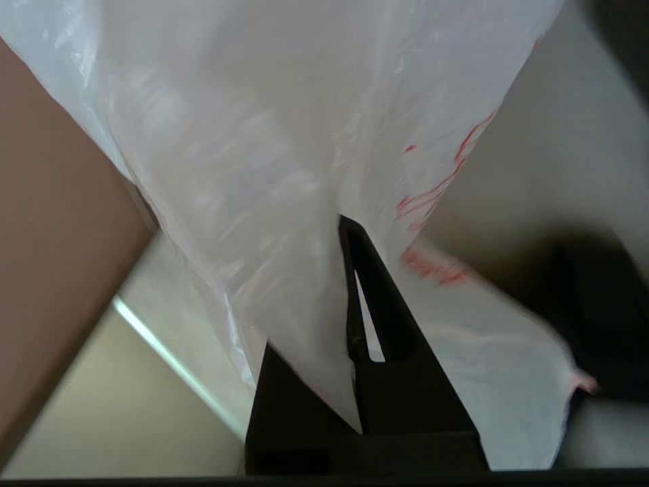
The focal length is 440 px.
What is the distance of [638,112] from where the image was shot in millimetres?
417

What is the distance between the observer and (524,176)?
1.557 ft

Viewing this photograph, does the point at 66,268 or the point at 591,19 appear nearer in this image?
the point at 591,19

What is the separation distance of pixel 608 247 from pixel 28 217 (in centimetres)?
64.8

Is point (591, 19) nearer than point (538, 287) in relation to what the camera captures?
Yes

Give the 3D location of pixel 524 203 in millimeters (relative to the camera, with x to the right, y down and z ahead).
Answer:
(215, -43, 494)

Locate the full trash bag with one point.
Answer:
[260,136]

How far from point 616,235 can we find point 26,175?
659 millimetres

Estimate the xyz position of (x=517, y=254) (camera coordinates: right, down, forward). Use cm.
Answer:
(22.6, 1.3, 53.6)

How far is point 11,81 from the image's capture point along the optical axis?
0.456 metres

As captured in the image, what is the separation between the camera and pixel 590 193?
0.475 meters

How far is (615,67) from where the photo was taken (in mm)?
397

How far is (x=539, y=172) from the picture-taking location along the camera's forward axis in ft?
1.538

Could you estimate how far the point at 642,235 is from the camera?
0.497m

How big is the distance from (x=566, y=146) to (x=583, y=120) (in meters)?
0.028

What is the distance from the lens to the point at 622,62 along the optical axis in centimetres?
39.4

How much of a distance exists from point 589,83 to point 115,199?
559 mm
